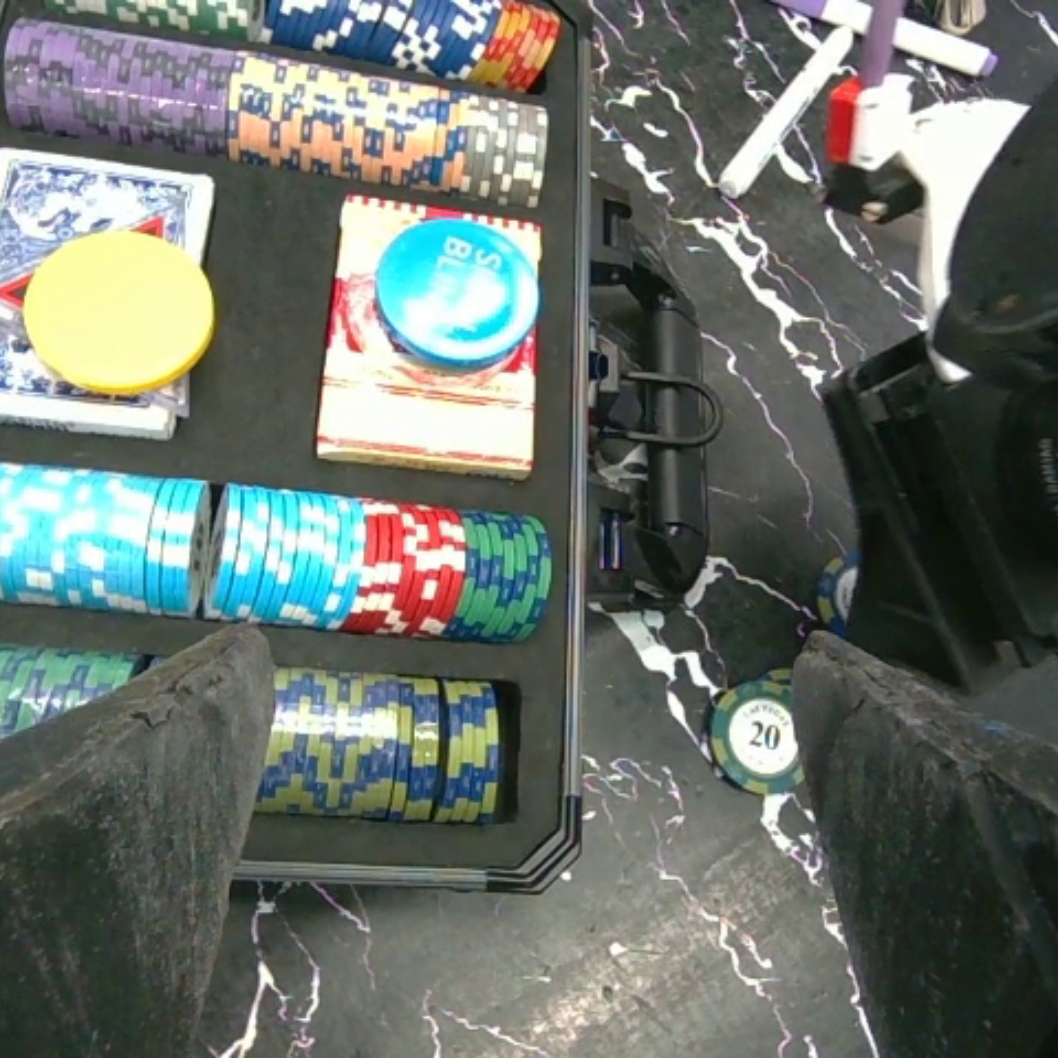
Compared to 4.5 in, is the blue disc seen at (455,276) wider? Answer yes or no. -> No
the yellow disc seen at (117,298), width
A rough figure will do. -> Roughly 2 in
